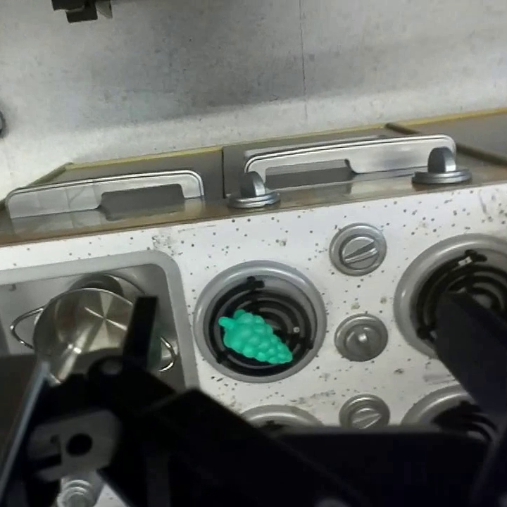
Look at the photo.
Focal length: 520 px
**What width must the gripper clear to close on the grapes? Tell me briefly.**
Just about 4.0 cm.

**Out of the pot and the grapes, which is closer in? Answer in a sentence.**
That would be the grapes.

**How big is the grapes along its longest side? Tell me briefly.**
7.6 cm.

